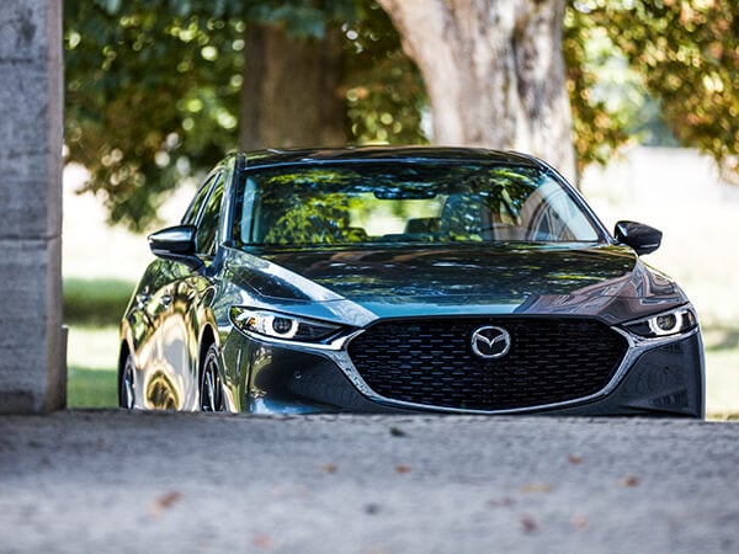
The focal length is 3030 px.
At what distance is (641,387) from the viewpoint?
1264 centimetres

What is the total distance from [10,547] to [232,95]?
34750 mm

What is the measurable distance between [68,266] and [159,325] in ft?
176

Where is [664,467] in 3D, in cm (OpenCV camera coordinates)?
(102, 66, 1046)

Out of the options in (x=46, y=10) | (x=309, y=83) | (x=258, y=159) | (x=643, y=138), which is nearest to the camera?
(x=46, y=10)

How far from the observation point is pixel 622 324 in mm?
12595

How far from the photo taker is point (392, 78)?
36031 millimetres

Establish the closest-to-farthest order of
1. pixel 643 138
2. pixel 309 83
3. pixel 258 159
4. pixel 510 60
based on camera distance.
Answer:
1. pixel 258 159
2. pixel 510 60
3. pixel 309 83
4. pixel 643 138

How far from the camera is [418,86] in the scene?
121 feet

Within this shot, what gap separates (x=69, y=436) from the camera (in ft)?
37.4

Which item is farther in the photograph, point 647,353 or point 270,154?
point 270,154

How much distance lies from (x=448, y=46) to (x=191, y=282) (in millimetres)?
11561

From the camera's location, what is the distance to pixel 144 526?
8.84m

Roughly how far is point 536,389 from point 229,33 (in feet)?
63.2

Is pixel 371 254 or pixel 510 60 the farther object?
pixel 510 60

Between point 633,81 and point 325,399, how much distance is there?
37690 mm

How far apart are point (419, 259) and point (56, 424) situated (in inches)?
83.3

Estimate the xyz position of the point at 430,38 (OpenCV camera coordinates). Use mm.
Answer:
(517, -2021, 25688)

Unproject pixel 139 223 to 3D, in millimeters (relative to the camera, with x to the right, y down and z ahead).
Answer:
(-3671, -856, 48454)

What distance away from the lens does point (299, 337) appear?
1230 centimetres

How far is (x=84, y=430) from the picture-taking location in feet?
38.3

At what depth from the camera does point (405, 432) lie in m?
11.5

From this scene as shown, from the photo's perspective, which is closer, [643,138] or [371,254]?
[371,254]
